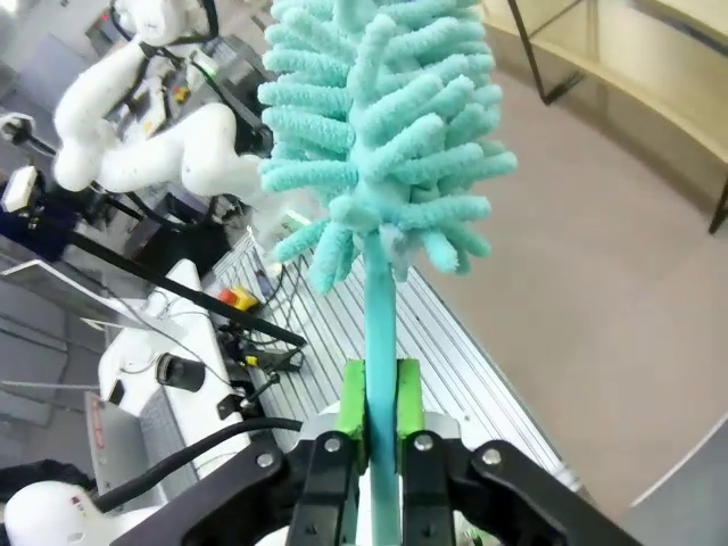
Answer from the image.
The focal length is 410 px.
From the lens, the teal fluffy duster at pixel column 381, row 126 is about 99 millimetres away.
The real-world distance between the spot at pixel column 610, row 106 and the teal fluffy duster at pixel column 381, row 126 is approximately 742 millimetres.
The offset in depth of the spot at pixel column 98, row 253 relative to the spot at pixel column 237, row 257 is -739 millimetres.
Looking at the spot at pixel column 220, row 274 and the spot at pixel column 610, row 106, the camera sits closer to the spot at pixel column 610, row 106.
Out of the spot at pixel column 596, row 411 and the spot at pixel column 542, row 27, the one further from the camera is the spot at pixel column 542, row 27.
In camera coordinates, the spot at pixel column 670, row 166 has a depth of 523 millimetres.
